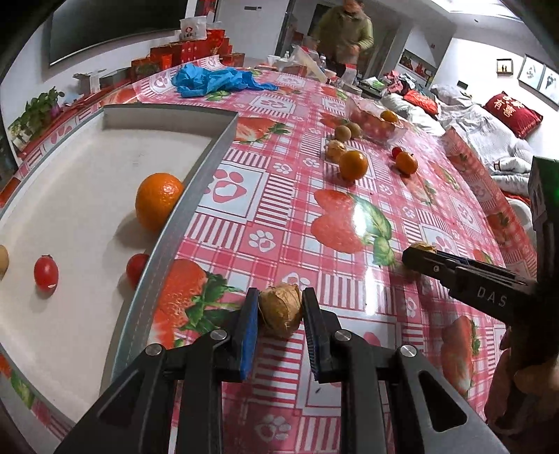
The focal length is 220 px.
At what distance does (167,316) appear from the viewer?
0.11 m

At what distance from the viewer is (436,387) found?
44 mm

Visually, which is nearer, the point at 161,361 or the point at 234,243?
the point at 161,361

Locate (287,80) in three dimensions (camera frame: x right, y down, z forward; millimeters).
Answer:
(17, -435, 477)

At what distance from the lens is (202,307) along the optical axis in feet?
0.40

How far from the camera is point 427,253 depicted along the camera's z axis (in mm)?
146

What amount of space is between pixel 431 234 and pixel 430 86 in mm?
3251

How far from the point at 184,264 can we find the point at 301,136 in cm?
23.0

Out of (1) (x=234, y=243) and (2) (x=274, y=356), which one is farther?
(1) (x=234, y=243)

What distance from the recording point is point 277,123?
0.28 meters

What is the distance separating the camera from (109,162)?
168 mm

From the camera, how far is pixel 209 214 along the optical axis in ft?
0.53

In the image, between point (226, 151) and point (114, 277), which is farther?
point (226, 151)

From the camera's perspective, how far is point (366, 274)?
16.1 cm

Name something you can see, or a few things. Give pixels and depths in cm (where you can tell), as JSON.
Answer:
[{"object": "brown papery husk fruit", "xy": [280, 308], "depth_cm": 10.5}, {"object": "white tray", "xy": [196, 195], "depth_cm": 14.8}, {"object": "person", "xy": [345, 31]}, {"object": "tan fruit", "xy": [3, 260]}]

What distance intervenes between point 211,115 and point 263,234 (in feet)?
0.52

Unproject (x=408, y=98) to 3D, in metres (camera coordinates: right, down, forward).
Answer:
(1.381, -1.522, 1.672)

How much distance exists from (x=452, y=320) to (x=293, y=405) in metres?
0.17
